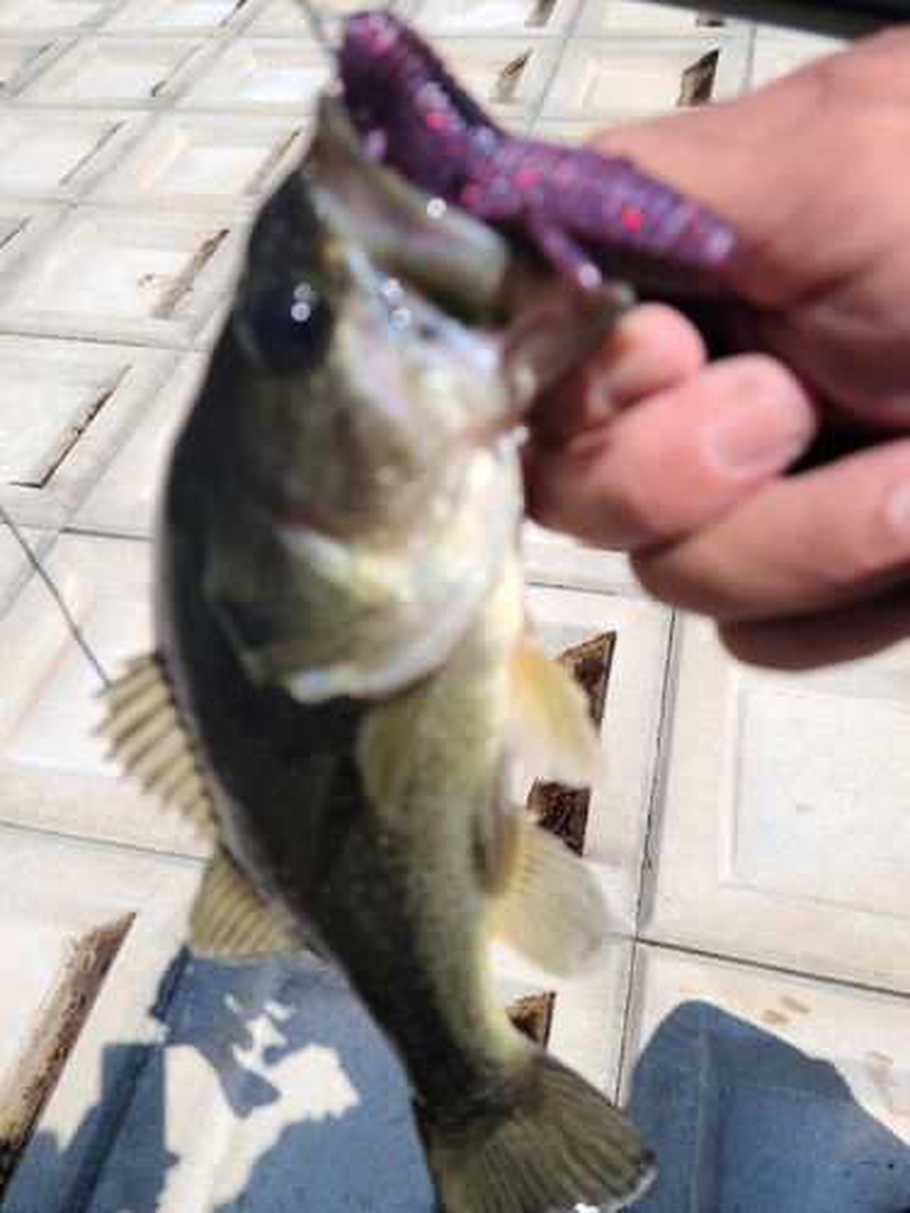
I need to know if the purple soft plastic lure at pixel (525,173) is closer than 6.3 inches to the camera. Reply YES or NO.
NO

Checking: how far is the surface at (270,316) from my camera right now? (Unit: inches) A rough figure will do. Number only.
10

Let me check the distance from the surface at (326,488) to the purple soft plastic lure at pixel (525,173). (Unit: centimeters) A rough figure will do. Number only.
6

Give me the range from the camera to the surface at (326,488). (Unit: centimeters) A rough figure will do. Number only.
25

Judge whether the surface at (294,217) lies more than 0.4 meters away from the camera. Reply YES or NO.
NO

